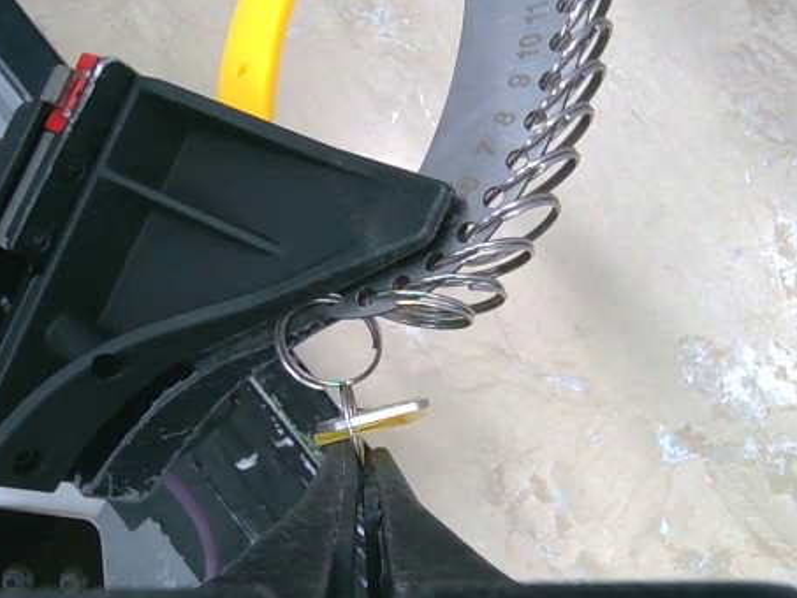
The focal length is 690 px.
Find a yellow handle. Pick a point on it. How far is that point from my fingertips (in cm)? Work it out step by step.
Where the fingertips would meet: pixel (356, 459), depth: about 15.0 cm
Yellow handle: pixel (257, 32), depth: about 17.1 cm
Ahead = object depth - fingertip depth = 17.1 - 15.0 = 2.1 cm
Right of the fingertips: about -2.5 cm
Down from the fingertips: about -10.4 cm
Distance = sqrt(ahead^2 + right^2 + down^2) = sqrt(2.1^2 + (-2.5)^2 + (-10.4)^2) = 10.9 cm
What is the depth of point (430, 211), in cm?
13.2
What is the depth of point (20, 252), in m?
0.155
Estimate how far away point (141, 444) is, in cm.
18.2
